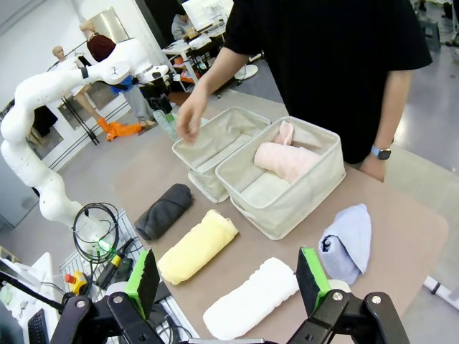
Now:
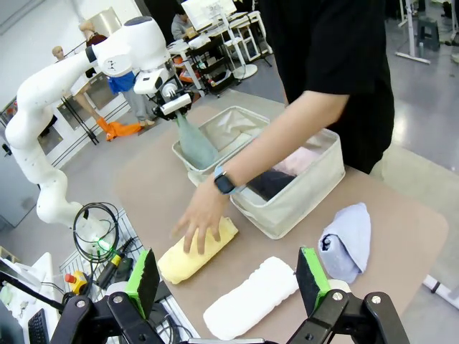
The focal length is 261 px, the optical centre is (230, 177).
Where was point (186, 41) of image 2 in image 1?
[187, 42]
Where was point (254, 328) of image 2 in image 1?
[255, 329]
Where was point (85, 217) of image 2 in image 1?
[85, 217]
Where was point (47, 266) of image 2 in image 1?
[47, 266]
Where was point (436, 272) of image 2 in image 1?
[436, 273]
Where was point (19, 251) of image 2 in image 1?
[19, 251]
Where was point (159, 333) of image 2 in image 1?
[159, 334]
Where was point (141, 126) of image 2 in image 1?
[142, 126]
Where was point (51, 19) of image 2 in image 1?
[51, 19]
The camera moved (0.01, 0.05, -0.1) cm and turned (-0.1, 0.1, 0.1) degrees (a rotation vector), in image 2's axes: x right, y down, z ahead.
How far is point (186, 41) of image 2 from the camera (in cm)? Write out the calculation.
In image 1: (187, 42)
Lens distortion: too large to triangulate
Depth ≈ 306.2 cm
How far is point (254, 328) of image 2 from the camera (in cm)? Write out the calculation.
In image 1: (255, 329)
Lens distortion: too large to triangulate
Depth ≈ 49.9 cm
